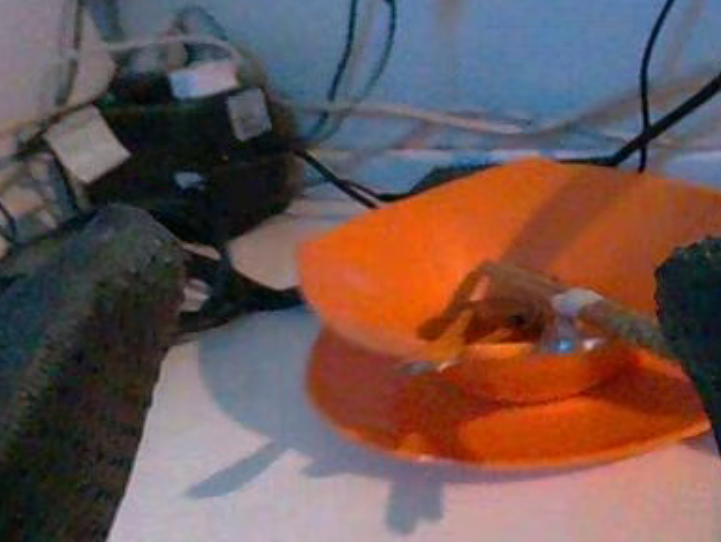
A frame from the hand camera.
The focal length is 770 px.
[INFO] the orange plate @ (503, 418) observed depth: 12.3 inches
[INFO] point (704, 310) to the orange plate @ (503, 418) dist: 9.0 inches
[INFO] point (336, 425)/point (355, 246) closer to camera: point (336, 425)
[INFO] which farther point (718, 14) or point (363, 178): point (363, 178)
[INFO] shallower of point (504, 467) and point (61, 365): point (61, 365)
